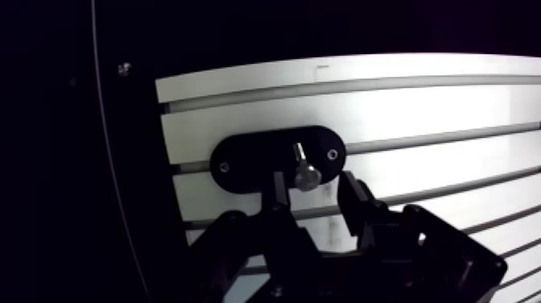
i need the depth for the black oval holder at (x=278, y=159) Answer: 22.6 cm
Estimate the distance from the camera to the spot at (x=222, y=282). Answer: 11.1 cm
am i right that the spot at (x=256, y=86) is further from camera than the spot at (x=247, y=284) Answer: no
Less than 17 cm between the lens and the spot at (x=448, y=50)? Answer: no
